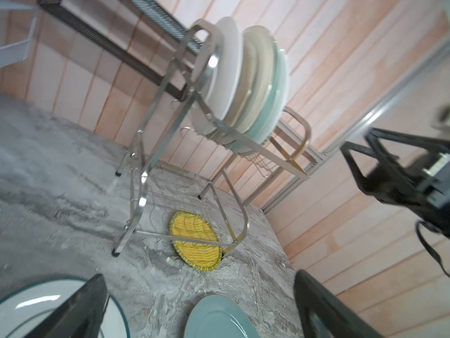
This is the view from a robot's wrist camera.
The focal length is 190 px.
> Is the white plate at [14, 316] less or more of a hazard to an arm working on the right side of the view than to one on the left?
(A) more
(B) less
B
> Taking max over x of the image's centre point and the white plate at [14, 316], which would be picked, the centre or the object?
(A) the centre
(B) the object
A
